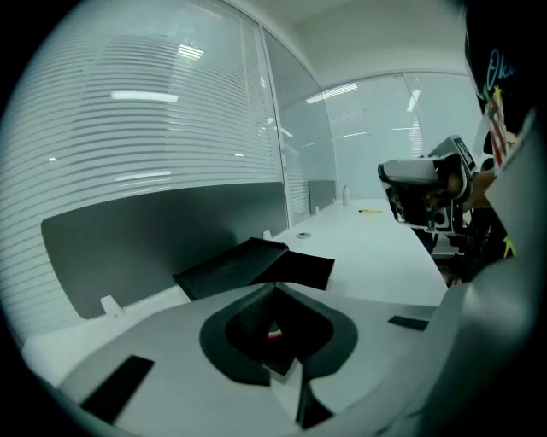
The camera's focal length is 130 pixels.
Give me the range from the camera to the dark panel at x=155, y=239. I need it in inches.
9.0 inches.
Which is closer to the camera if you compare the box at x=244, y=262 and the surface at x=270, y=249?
The box at x=244, y=262.
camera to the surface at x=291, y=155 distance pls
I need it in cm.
69.8 centimeters.
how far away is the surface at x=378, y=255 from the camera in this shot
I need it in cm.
31.7 centimeters.
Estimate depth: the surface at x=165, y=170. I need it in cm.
27.0 centimeters.
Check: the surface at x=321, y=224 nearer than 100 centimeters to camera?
Yes.
